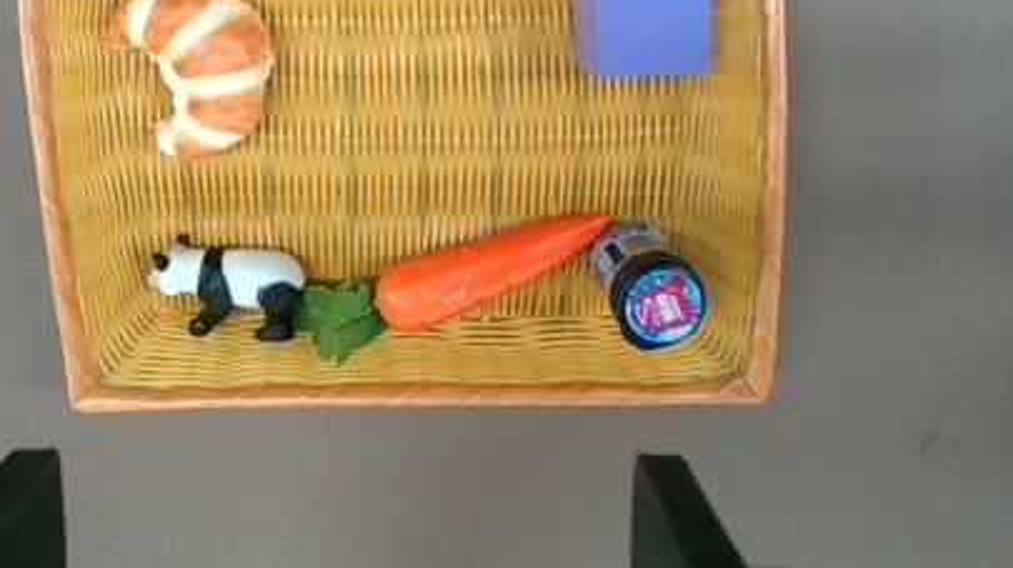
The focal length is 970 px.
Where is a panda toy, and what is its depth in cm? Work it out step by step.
Location: (253, 278)
Edge pixels: (148, 278), (296, 303)
Size in the image = sqrt((296 - 148)^2 + (303 - 278)^2) = 150 px
True size: about 8.8 cm
Distance = focal length * true size / size in the image = 970 * 8.8 / 150 = 56.9 cm
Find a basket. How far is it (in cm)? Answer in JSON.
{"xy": [436, 116], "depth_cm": 57.5}
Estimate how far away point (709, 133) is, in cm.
55.7
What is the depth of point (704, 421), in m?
0.617
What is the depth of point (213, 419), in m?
0.613
